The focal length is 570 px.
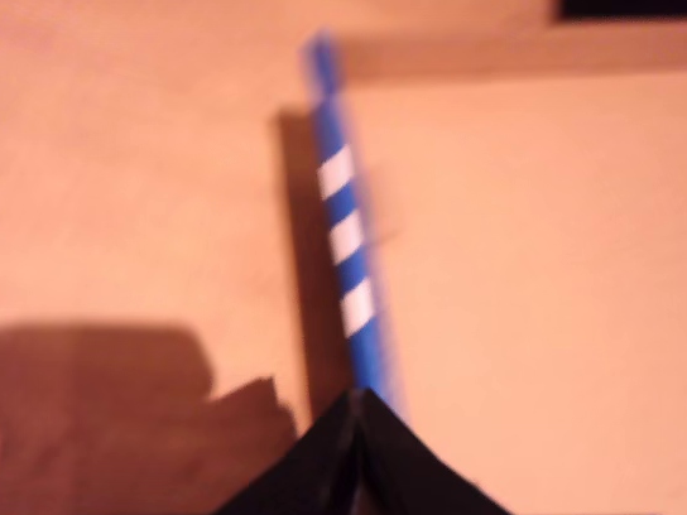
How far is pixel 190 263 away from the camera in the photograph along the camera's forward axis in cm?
26.5

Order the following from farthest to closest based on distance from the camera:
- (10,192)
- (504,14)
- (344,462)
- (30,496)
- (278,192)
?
(504,14)
(278,192)
(10,192)
(30,496)
(344,462)

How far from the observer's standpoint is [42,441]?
210 mm

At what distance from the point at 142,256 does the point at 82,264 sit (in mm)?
24

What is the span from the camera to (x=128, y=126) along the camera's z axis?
28.3 cm

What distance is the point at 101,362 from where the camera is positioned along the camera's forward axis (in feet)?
0.76

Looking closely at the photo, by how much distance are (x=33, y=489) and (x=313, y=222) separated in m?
0.17

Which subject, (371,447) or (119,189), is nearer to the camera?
(371,447)

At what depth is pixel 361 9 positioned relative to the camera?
15.43 inches

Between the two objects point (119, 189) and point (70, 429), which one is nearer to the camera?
point (70, 429)

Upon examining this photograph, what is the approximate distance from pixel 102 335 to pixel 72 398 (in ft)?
0.09

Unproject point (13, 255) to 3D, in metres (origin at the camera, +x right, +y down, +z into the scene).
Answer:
(-0.135, -0.001, 0.236)

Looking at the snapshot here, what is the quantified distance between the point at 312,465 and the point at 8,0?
11.69 inches

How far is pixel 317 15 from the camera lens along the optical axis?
37.2 centimetres

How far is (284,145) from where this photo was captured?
1.036ft

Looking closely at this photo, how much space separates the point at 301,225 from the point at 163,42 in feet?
0.41

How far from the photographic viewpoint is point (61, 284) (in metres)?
0.24

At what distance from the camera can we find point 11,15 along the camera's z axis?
0.28 m

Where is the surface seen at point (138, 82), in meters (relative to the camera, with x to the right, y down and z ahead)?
(-0.104, -0.089, 0.297)

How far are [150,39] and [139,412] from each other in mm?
197

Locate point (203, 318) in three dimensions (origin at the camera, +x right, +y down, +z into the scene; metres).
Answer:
(-0.062, 0.028, 0.254)

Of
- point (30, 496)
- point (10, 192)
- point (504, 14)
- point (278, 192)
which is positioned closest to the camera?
point (30, 496)
